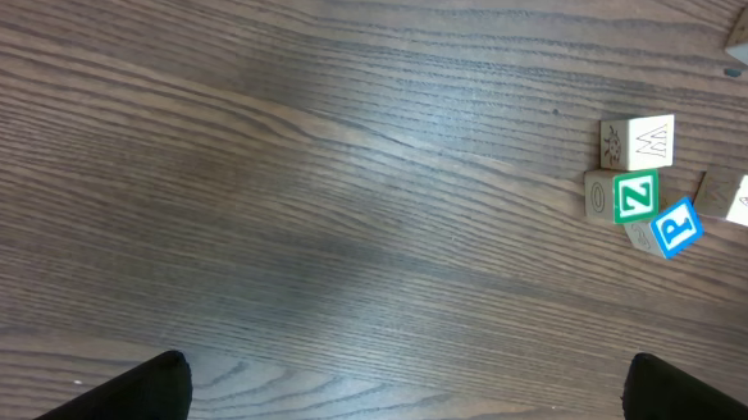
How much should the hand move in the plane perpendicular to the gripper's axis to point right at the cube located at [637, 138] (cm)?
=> 13.9 cm to the right and 1.3 cm up.
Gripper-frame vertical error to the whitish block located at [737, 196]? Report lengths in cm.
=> 2.4 cm down.
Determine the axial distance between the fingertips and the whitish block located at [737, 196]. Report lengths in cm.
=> Approx. 17.4 cm.
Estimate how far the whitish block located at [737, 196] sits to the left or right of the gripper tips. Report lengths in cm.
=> 21.4 cm to the right.
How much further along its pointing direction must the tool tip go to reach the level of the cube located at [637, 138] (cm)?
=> Approx. 17.1 cm.
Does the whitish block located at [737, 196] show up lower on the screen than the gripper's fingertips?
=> No.
